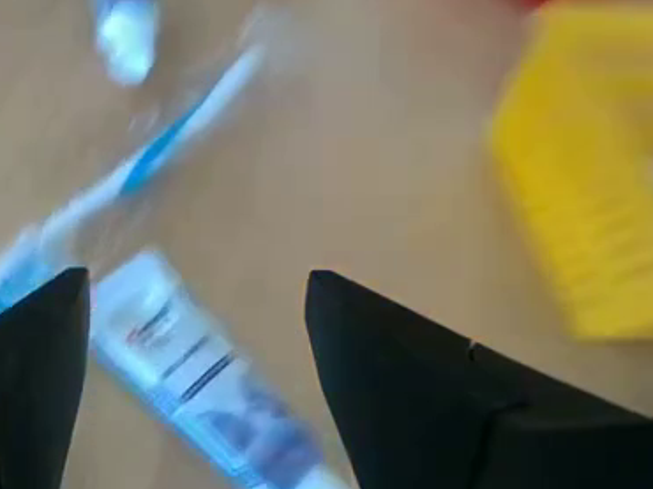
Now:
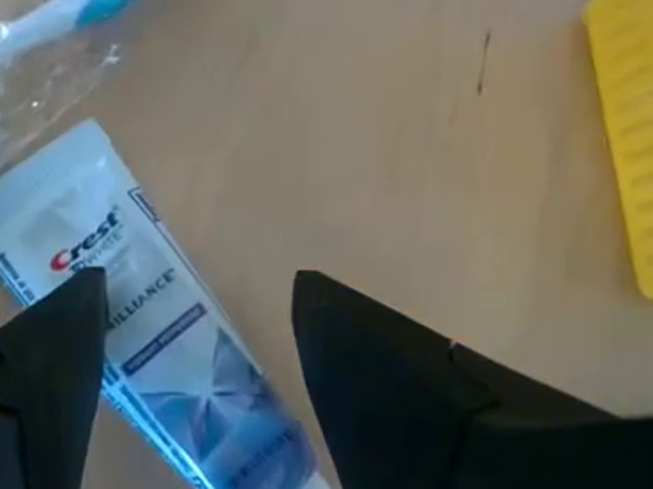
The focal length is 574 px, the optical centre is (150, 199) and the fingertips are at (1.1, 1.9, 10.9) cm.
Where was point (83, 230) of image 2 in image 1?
[146, 316]
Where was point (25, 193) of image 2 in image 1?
[108, 296]
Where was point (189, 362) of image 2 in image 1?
[227, 390]
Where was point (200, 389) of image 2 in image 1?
[235, 406]
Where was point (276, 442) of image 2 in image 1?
[294, 440]
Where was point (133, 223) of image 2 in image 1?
[181, 309]
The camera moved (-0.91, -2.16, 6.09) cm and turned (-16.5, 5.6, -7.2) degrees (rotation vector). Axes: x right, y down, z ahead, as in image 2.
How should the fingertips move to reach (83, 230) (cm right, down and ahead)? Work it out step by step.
Match in image 1: (146, 316)
Lens distortion: small
Without the rotation = (146, 316) rotated by (16.5, -5.6, 7.2) degrees = (86, 145)
Shift in y = 145 - 230 = -85 px
Pixels from centre = 145 - 199 = -54 px
Depth = (focal length * move down - pixels from centre * move ahead) / shift = (574 * (-2.16) - (-54) * 6.09) / (-85) = (-1239.84 - (-328.86)) / (-85) = -910.98 / (-85) = 10.7 cm
Right of the camera = (x - centre x) * depth / focal length = (83 - 150) * 10.7 / 574 = -1.2 cm
Down from the camera = (y - centre y) * depth / focal length = (230 - 199) * 10.7 / 574 = 0.6 cm
Offset = (right, down, depth) - fingertips = (-1.2, 0.6, 10.7) - (1.1, 1.9, 10.9) = (-2.3, -1.3, -0.2) cm
Would closing now pinch that exact spot? maybe
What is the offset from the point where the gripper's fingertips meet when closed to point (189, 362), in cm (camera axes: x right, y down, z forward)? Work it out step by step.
Match in image 1: (227, 390)
Lens distortion: small
Without the rotation = (227, 390) rotated by (16.5, -5.6, 7.2) degrees = (155, 222)
Shift in y = 222 - 362 = -140 px
Pixels from centre = 222 - 199 = 23 px
Depth = (focal length * move down - pixels from centre * move ahead) / shift = (574 * (-2.16) - 23 * 6.09) / (-140) = (-1239.84 - 140.07) / (-140) = -1379.91 / (-140) = 9.9 cm
Right of the camera = (x - centre x) * depth / focal length = (189 - 150) * 9.9 / 574 = 0.7 cm
Down from the camera = (y - centre y) * depth / focal length = (362 - 199) * 9.9 / 574 = 2.8 cm
Offset = (right, down, depth) - fingertips = (0.7, 2.8, 9.9) - (1.1, 1.9, 10.9) = (-0.4, 0.9, -1.0) cm
Would closing now pinch that exact spot? yes
